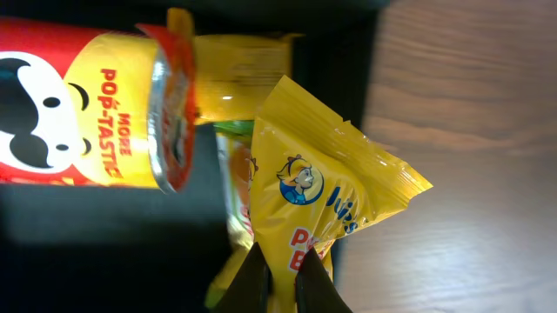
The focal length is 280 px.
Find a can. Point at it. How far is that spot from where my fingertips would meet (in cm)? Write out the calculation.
Where the fingertips would meet: at (277, 256), depth ~ 9.5 cm
Can: at (97, 100), depth ~ 10.2 cm
Ahead = object depth - fingertip depth = 10.2 - 9.5 = 0.7 cm
Right of the fingertips ~ -6.5 cm
Down from the fingertips ~ -5.4 cm
Straight-line distance = sqrt(ahead**2 + right**2 + down**2) = sqrt(0.7**2 + (-6.5)**2 + (-5.4)**2) = 8.5 cm
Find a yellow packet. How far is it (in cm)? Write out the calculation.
Location: (244, 62)
Edges: (242, 35), (242, 119)
Size in the image = 119 - 35 = 84 px
Real size ~ 4.6 cm
Distance = focal length * real size / size in the image = 280 * 4.6 / 84 = 15.3 cm
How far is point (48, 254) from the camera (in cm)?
16.7
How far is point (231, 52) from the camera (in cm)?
15.0
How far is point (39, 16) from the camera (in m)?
0.144
